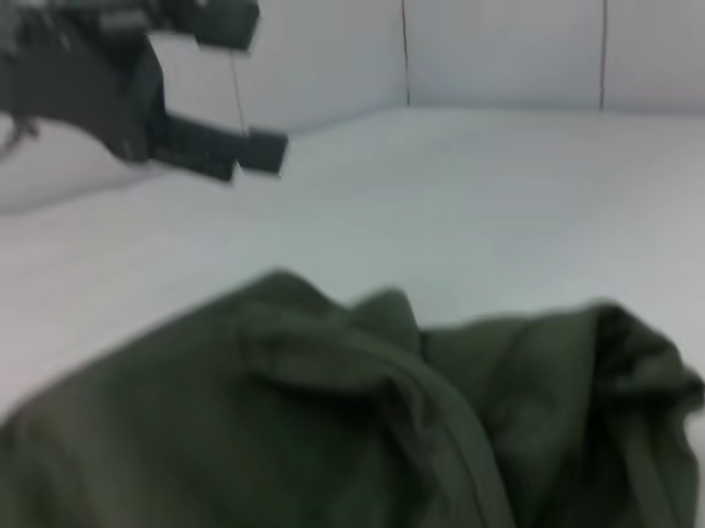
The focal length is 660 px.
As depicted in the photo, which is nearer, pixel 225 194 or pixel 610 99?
pixel 225 194

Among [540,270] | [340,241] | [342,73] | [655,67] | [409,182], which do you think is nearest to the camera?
[540,270]

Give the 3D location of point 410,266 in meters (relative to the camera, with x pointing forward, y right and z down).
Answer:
(0.523, 0.040, 0.000)

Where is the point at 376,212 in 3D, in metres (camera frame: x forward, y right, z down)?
(0.665, 0.017, -0.054)

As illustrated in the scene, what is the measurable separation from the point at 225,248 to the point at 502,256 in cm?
24.9

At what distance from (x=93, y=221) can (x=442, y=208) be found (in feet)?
1.25

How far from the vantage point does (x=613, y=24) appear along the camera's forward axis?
0.96 metres

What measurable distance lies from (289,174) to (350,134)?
241 millimetres

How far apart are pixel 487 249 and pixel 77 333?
31.5 centimetres

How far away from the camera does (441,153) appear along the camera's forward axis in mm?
888

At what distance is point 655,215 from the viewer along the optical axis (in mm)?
579

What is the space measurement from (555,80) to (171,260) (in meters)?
0.72

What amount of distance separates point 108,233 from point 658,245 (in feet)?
1.69

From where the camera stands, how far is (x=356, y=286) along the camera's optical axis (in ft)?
1.62

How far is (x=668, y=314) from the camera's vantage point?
410mm

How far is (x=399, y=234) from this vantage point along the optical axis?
1.958ft

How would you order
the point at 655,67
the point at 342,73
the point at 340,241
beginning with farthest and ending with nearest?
the point at 342,73 → the point at 655,67 → the point at 340,241

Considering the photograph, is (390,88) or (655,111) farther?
(390,88)

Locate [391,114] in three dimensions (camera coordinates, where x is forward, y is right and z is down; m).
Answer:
(1.199, 0.058, -0.274)

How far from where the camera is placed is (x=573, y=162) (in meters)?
0.78

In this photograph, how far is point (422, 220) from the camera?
62.8 centimetres

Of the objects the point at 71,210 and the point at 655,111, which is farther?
the point at 655,111

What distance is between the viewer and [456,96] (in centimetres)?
119.5
